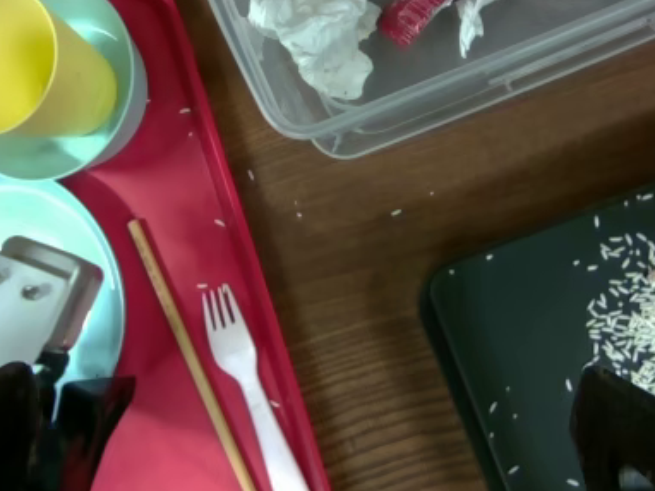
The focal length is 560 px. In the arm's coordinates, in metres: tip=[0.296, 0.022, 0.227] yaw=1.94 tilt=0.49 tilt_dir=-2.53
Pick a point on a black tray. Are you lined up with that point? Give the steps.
Black tray: at (503, 301)
Where the gripper would land: (358, 266)
Gap right in the picture ≈ 0.082 m
Gap up in the picture ≈ -0.018 m
Picture right, in the arm's axes = (cos(yaw), sin(yaw)) = (cos(1.94), sin(1.94)) = (-0.361, 0.933)
Picture up, in the arm's axes = (-sin(yaw), cos(yaw)) = (-0.933, -0.361)
Move = gap right × picture right + gap up × picture up = 0.082 × (-0.361, 0.933) + (-0.018) × (-0.933, -0.361) = (-0.013, 0.083) m
New position = tip + move = (0.296, 0.022) + (-0.013, 0.083) = (0.283, 0.105) m
Length of the move = √((-0.013)² + 0.083²) = 0.084 m
Lined up (within 0.02 m)? 0.084 ≥ 0.02, so no
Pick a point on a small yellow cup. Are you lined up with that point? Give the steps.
Small yellow cup: at (19, 78)
Where the gripper would land: (358, 266)
Gap right in the picture ≈ -0.188 m
Gap up in the picture ≈ 0.106 m
Picture right, in the arm's axes = (cos(yaw), sin(yaw)) = (cos(1.94), sin(1.94)) = (-0.361, 0.933)
Picture up, in the arm's axes = (-sin(yaw), cos(yaw)) = (-0.933, -0.361)
Move = gap right × picture right + gap up × picture up = -0.188 × (-0.361, 0.933) + 0.106 × (-0.933, -0.361) = (-0.031, -0.214) m
New position = tip + move = (0.296, 0.022) + (-0.031, -0.214) = (0.265, -0.192) m
Length of the move = √((-0.031)² + (-0.214)²) = 0.216 m
Lined up (within 0.02 m)? 0.216 ≥ 0.02, so no
